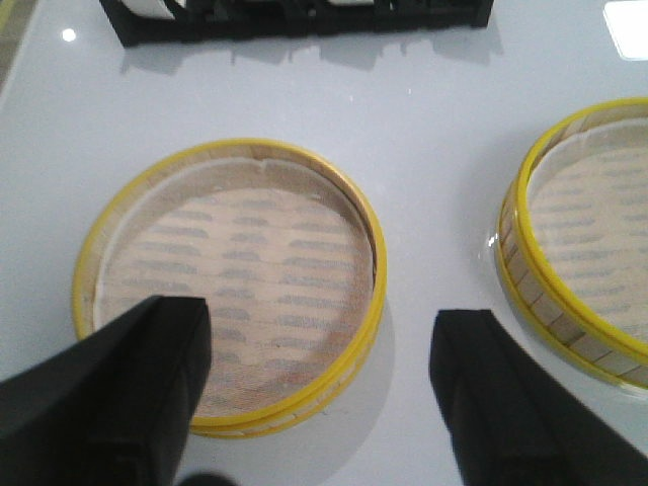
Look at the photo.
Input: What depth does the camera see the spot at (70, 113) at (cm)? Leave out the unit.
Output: 50.4
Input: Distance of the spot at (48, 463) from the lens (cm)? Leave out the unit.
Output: 6.7
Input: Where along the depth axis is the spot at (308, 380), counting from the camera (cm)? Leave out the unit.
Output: 33.9
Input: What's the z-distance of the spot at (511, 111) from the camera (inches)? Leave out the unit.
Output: 18.7
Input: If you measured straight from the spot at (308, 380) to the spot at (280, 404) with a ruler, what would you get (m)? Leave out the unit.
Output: 0.041
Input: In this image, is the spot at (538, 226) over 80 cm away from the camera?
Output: No.
